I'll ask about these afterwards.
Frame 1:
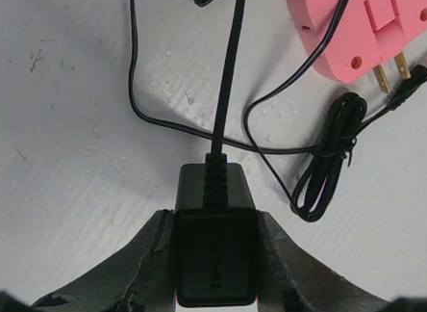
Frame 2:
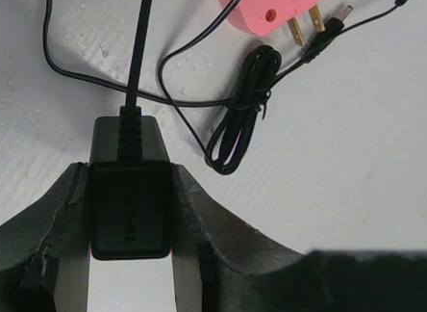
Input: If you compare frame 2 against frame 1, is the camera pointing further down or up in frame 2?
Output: down
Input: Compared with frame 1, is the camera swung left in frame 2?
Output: no
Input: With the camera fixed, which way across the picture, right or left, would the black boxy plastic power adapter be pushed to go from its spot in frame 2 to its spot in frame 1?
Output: right
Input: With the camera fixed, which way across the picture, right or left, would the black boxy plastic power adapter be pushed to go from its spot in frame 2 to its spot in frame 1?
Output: right
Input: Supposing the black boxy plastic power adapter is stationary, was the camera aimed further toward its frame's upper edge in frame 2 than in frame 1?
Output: no
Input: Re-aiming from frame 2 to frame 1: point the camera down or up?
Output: up
